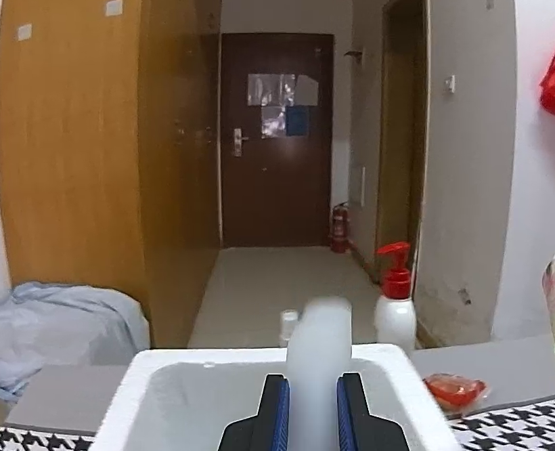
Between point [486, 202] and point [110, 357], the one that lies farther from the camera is point [486, 202].
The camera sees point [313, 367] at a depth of 0.4 feet.
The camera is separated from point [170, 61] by 5.7 feet.
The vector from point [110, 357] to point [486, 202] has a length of 4.7 feet.
